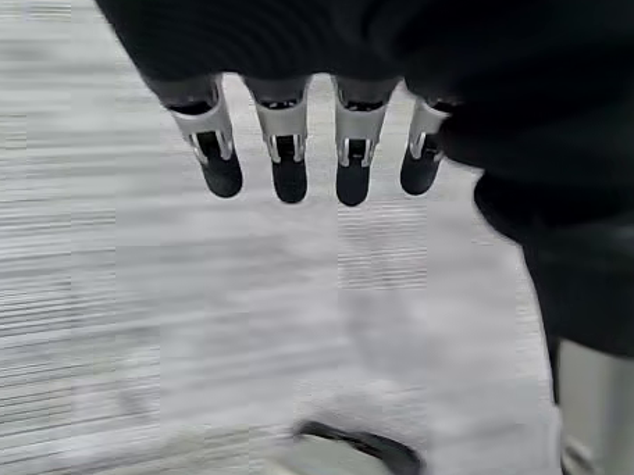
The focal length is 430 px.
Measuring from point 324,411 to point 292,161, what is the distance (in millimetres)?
494

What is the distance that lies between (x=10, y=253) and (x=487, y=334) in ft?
2.229

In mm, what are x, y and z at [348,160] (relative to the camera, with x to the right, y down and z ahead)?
(12, -28, 162)

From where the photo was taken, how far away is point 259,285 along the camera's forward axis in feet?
2.051

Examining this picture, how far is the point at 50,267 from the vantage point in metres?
0.599

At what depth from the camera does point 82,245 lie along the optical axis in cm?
61.3

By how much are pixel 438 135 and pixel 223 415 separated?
585 mm

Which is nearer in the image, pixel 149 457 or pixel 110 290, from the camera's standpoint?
pixel 149 457

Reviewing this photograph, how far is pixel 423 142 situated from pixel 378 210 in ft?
1.766

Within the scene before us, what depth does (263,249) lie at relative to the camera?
2.102 ft

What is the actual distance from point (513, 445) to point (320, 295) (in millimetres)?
374

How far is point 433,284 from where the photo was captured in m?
0.660

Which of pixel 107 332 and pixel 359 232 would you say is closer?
pixel 107 332

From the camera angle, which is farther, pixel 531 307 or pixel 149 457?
pixel 531 307

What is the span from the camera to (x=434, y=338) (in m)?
0.637

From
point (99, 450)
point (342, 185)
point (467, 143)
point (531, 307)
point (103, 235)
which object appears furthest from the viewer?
point (531, 307)

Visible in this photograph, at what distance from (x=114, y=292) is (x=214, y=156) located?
1.661 feet

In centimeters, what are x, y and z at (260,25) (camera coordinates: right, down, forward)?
(-0.9, -3.3, 7.4)

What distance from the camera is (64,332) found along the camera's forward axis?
57.7 cm

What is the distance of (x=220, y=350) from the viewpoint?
0.593m

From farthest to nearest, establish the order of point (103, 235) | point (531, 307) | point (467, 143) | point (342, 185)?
point (531, 307), point (103, 235), point (342, 185), point (467, 143)

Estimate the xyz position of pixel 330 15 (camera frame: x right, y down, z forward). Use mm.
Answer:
(2, -31, 67)

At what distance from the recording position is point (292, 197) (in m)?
0.200
